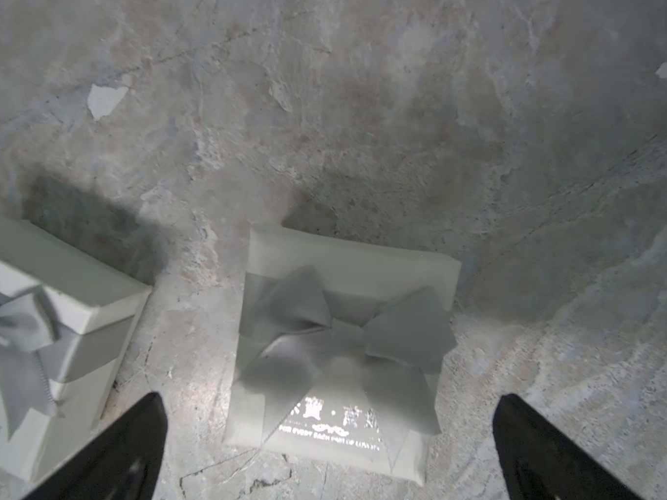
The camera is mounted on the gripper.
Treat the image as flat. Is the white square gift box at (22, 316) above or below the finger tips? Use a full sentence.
The white square gift box at (22, 316) appears above the finger tips in the image.
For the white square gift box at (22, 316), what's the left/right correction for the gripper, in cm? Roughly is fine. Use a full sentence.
Compared with the fingertips, the white square gift box at (22, 316) sits off to the side by 11 centimeters to the left.
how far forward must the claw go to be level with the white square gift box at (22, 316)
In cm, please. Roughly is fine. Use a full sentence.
Measured along the approach axis, the fingertips are short of the white square gift box at (22, 316) by 3 centimeters.
